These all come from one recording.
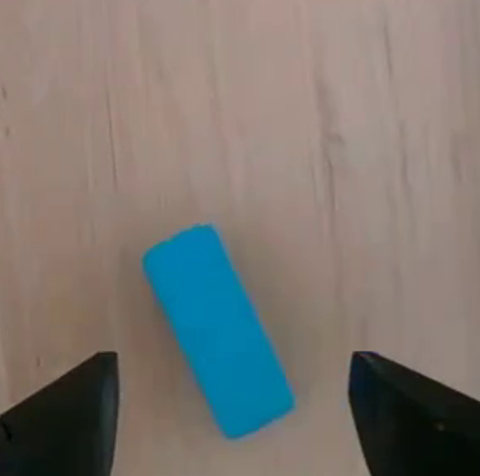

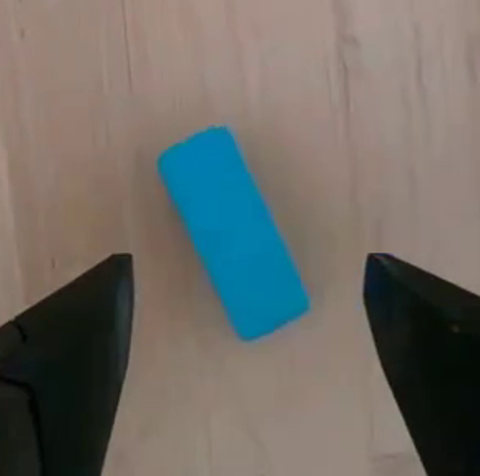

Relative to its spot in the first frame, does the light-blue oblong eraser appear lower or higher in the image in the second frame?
Higher.
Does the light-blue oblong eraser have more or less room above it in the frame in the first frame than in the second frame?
More.
